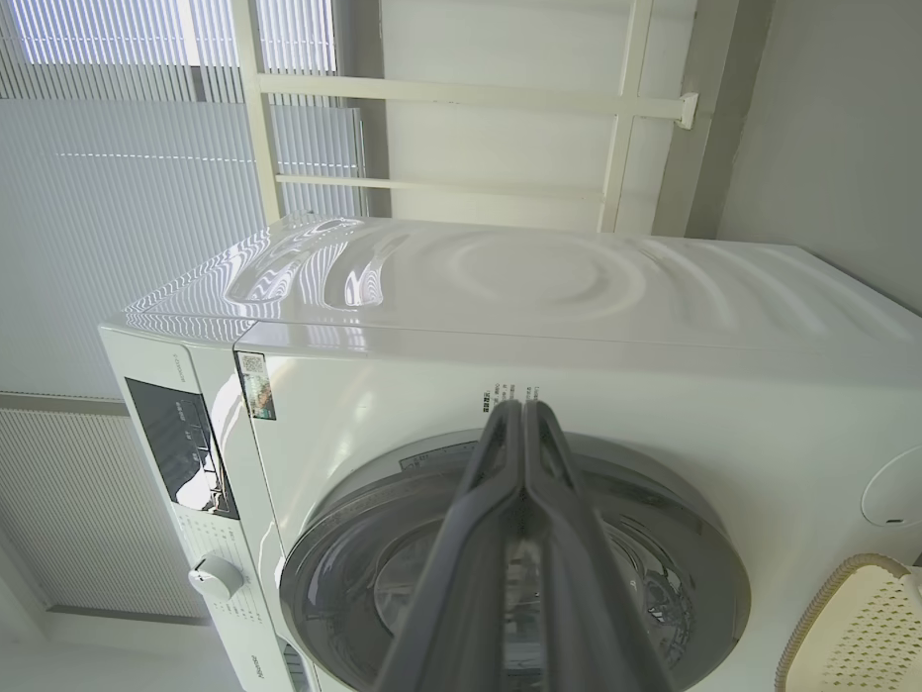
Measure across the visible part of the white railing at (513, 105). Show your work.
Physical size: about 88.8 cm
Edge pixels: (245, 105), (695, 105)
Size in pixels = 695 - 245 = 450 px
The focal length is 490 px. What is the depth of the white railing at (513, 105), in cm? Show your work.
Distance = focal length * physical size / size in pixels = 490 * 88.8 / 450 = 96.7 cm
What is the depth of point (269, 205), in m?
1.037
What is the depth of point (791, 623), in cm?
52.0
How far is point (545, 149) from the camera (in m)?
1.047
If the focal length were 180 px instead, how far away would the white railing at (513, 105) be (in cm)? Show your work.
Distance = focal length * physical size / size in pixels = 180 * 88.8 / 450 = 35.5 cm
